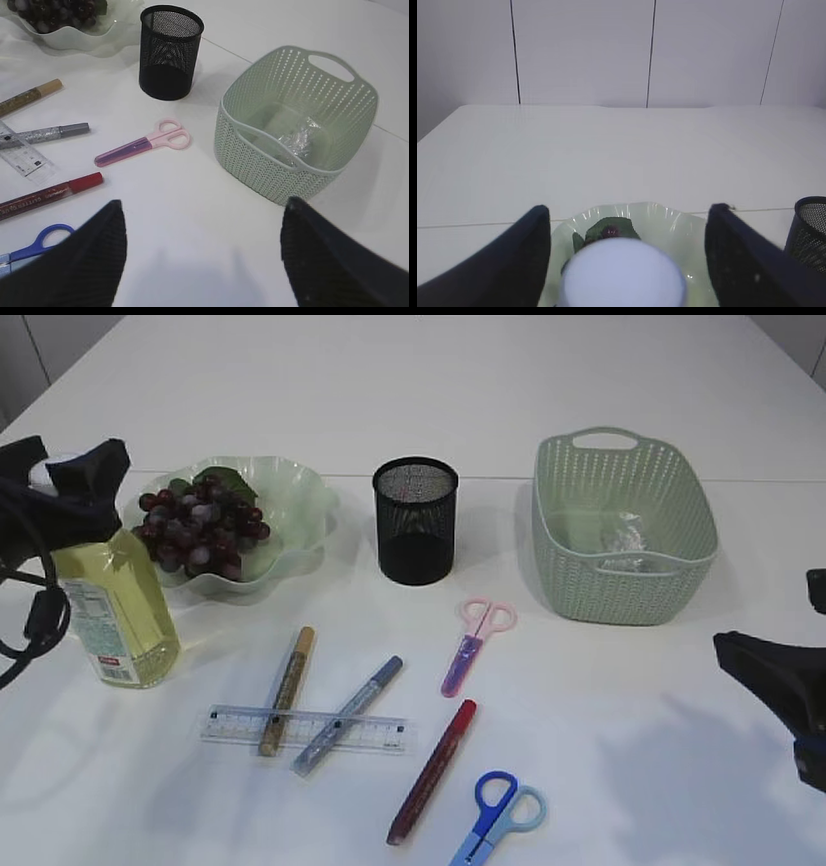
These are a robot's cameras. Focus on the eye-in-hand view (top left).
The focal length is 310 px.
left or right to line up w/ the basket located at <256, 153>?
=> Right.
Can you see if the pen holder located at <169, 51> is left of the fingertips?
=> Yes.
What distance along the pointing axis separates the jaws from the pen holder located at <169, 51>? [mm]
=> 310 mm.
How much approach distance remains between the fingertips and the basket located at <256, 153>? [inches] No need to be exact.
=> 7 in.
